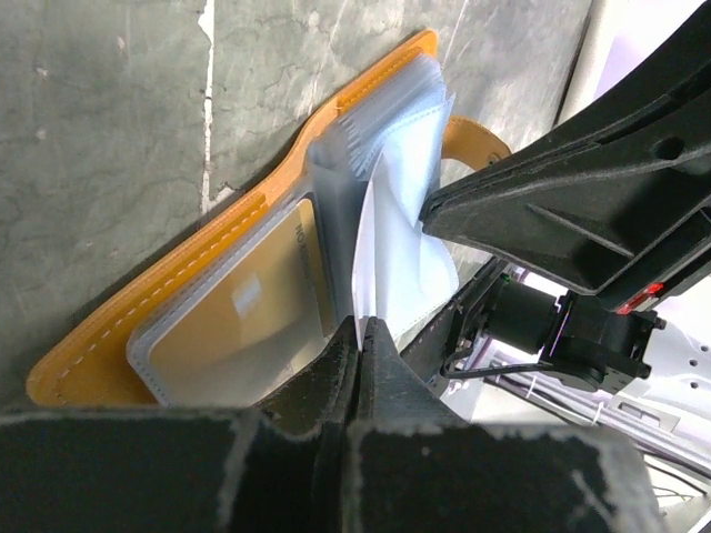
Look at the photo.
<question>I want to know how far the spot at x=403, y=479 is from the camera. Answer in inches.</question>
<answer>1.2 inches</answer>
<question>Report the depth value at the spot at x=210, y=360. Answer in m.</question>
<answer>0.110 meters</answer>
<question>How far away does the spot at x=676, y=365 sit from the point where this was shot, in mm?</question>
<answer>384 millimeters</answer>
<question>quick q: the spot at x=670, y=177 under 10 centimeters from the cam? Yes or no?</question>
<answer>no</answer>
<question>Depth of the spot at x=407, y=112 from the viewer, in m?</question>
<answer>0.142 meters</answer>
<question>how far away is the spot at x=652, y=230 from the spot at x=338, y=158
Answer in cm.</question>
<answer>11.8 centimeters</answer>
